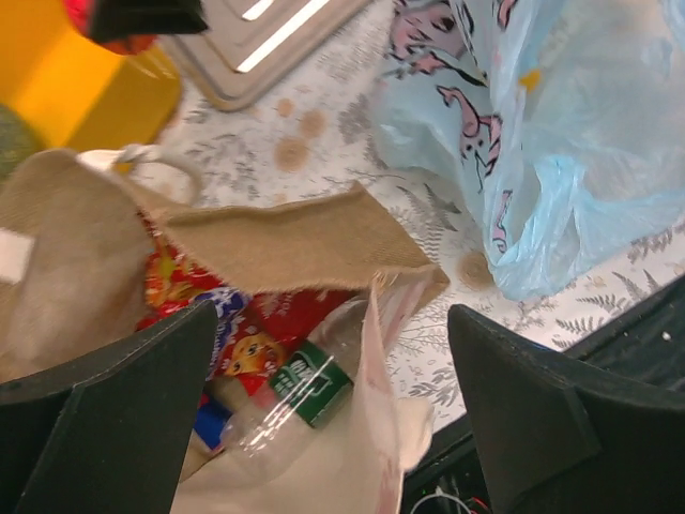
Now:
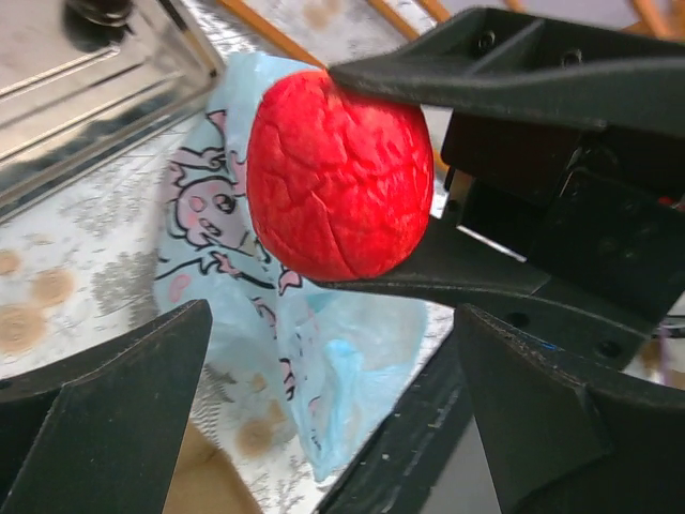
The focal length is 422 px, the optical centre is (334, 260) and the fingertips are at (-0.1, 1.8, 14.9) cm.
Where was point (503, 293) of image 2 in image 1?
out of view
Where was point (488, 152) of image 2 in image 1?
out of view
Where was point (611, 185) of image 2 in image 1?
out of view
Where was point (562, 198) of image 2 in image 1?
out of view
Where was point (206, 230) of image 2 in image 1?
[415, 42]
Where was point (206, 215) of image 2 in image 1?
[417, 33]
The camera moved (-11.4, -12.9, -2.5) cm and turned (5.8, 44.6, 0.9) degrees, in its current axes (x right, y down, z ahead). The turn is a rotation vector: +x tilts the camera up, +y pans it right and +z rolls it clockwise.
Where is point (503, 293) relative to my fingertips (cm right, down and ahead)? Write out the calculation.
Match in image 1: out of view, so can't triangulate
Depth ≈ 14.5 cm
Right of the camera = (x − centre x) × depth / focal length = (503 − 334) × 14.5 / 422 = 5.8 cm
Down from the camera = (y − centre y) × depth / focal length = (293 − 260) × 14.5 / 422 = 1.1 cm
Offset = (right, down, depth) − fingertips = (5.8, 1.1, 14.5) − (-0.1, 1.8, 14.9) = (5.9, -0.7, -0.4) cm
Between the fingers? no
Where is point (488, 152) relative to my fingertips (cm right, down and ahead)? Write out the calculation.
Match in image 1: out of view, so can't triangulate
Depth ≈ 16.6 cm
Right of the camera = (x − centre x) × depth / focal length = (488 − 334) × 16.6 / 422 = 6.1 cm
Down from the camera = (y − centre y) × depth / focal length = (152 − 260) × 16.6 / 422 = -4.2 cm
Offset = (right, down, depth) − fingertips = (6.1, -4.2, 16.6) − (-0.1, 1.8, 14.9) = (6.2, -6.0, 1.7) cm
Between the fingers? no
